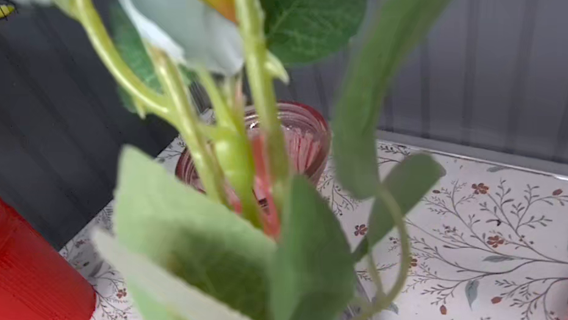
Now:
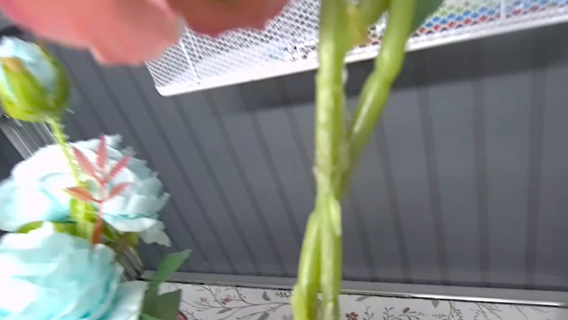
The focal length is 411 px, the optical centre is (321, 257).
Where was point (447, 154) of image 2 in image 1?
out of view
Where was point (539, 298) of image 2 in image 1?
out of view
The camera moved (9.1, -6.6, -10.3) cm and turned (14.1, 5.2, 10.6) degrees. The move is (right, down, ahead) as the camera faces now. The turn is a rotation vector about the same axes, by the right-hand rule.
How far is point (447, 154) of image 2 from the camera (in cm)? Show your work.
Same point in image 1: out of view, so can't triangulate
Estimated depth ≈ 48.8 cm
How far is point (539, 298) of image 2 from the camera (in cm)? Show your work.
Same point in image 1: out of view, so can't triangulate
Estimated depth ≈ 53.4 cm
